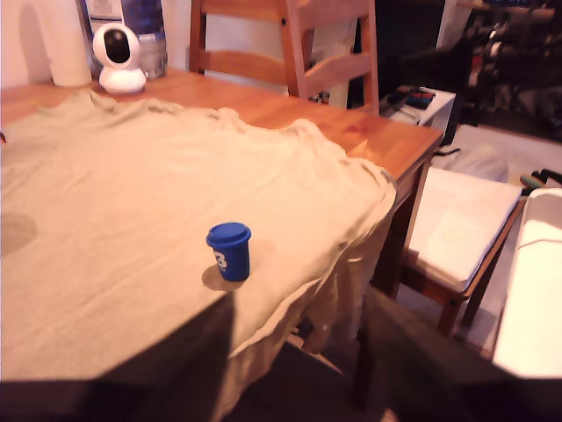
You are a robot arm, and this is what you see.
Q: how much further is pixel (2, 228) than the capsule at (229, 251) from the cam
Give it in centimeters.
A: 6.8
Q: Need the closer of pixel (519, 302) and pixel (110, 76) to the camera.
A: pixel (519, 302)
Q: Which is more close to camera, pixel (86, 329) or pixel (418, 337)?
A: pixel (418, 337)
Q: What depth does the camera see pixel (226, 71) at (centimeters)?
A: 96.2
